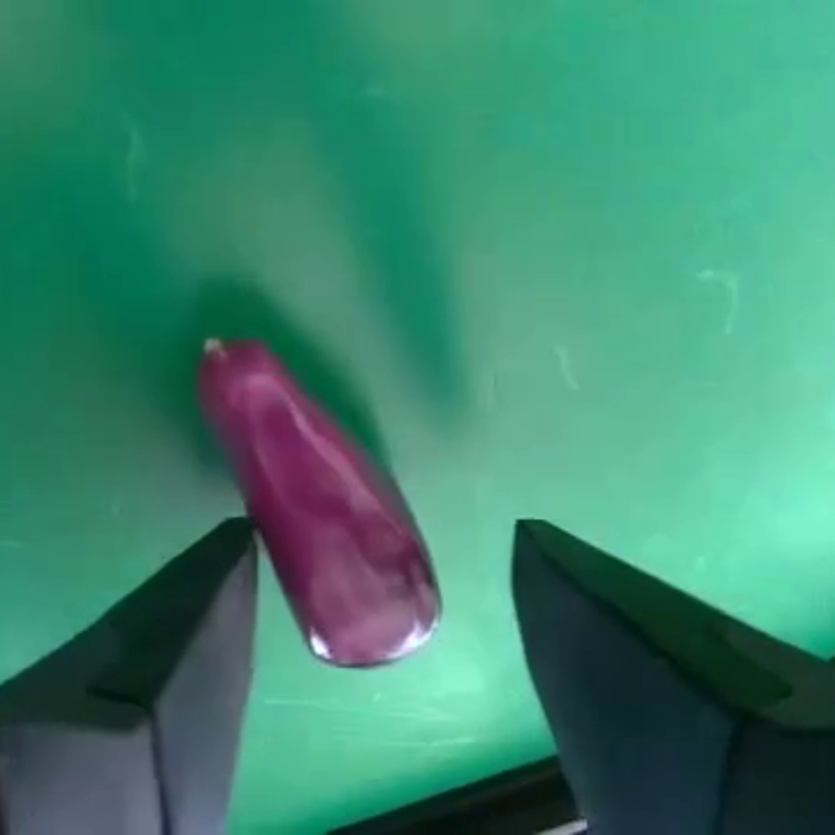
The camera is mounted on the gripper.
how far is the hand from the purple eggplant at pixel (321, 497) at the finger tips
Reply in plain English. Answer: The purple eggplant at pixel (321, 497) sits 0.020 m from the gripper's fingertips.
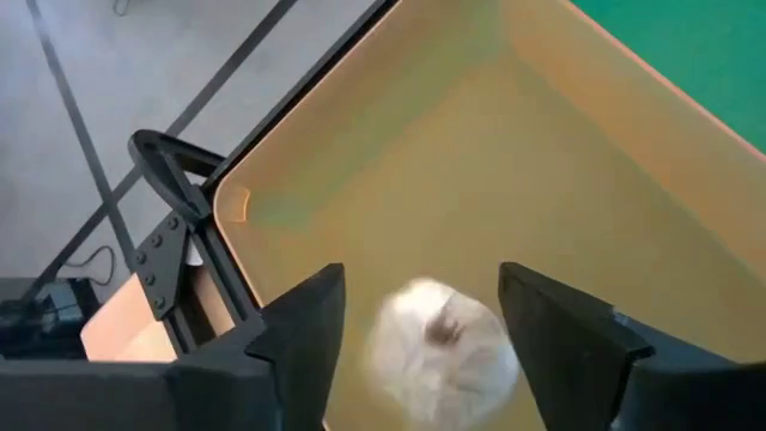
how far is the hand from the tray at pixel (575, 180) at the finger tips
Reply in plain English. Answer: The tray at pixel (575, 180) sits 0.130 m from the gripper's fingertips.
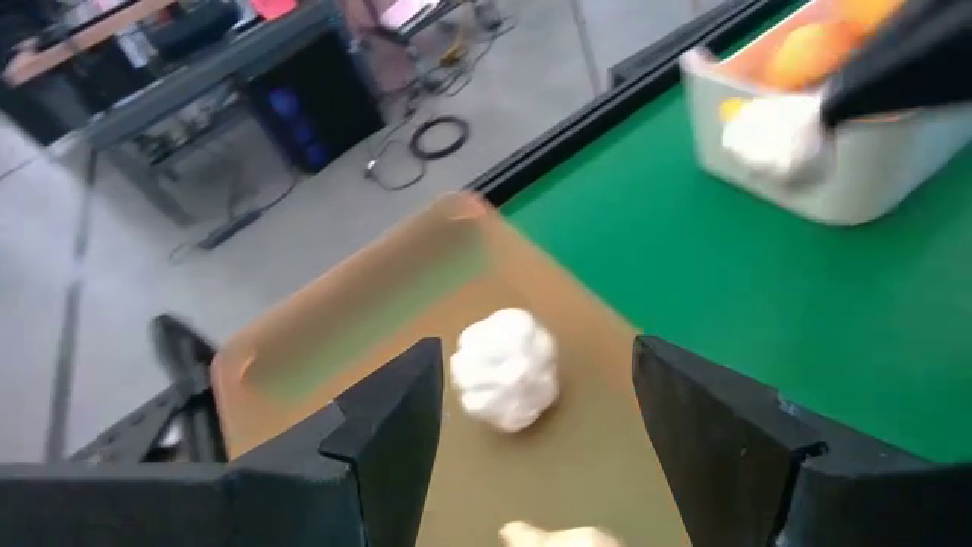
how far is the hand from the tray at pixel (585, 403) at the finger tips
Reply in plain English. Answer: The tray at pixel (585, 403) sits 0.175 m from the gripper's fingertips.
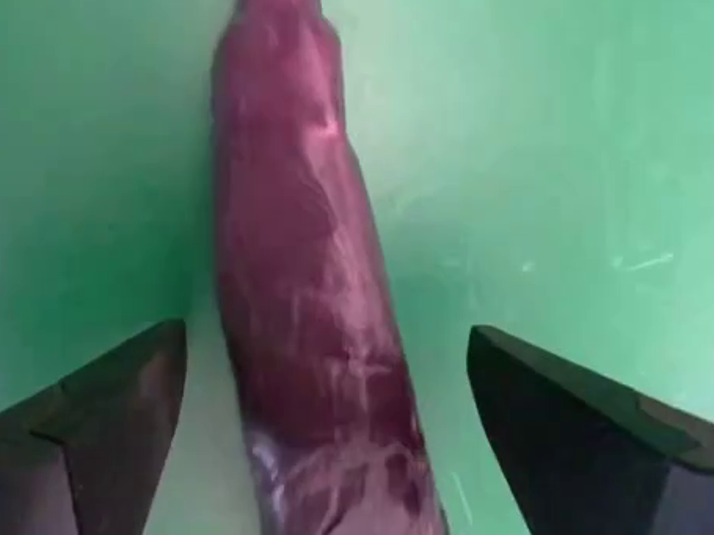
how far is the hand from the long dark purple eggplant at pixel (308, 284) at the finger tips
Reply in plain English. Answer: The long dark purple eggplant at pixel (308, 284) sits 0.024 m from the gripper's fingertips.
